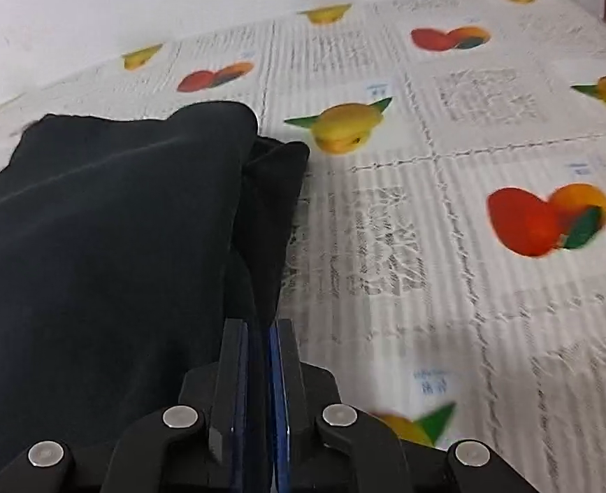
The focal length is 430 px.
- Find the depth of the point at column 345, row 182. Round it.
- 27 centimetres
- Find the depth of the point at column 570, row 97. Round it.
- 28 centimetres
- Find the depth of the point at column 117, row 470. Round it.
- 6 centimetres
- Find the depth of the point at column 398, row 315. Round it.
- 21 centimetres
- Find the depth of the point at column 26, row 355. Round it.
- 17 centimetres
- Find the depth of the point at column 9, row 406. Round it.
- 16 centimetres
